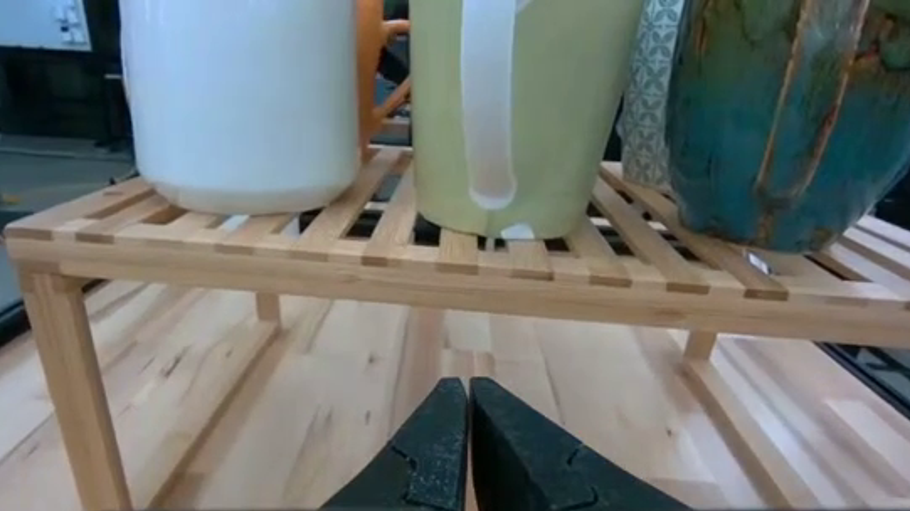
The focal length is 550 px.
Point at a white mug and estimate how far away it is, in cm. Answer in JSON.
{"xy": [236, 66], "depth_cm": 20.5}
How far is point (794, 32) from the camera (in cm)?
17.7
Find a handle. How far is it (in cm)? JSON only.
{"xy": [783, 185], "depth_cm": 20.5}
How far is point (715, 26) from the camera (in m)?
0.195
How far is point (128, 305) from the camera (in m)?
0.550
